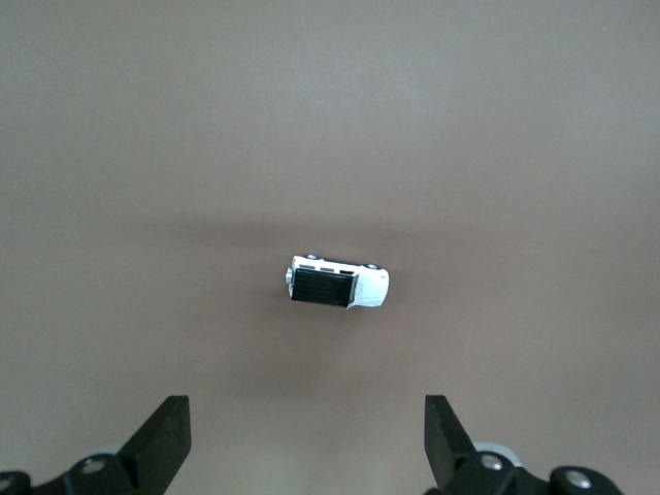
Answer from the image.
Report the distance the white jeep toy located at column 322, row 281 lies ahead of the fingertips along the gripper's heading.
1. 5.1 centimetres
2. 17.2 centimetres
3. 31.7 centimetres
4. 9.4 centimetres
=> 3
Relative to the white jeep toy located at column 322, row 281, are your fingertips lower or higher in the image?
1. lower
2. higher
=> 1
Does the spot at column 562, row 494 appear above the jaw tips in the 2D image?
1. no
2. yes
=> 1
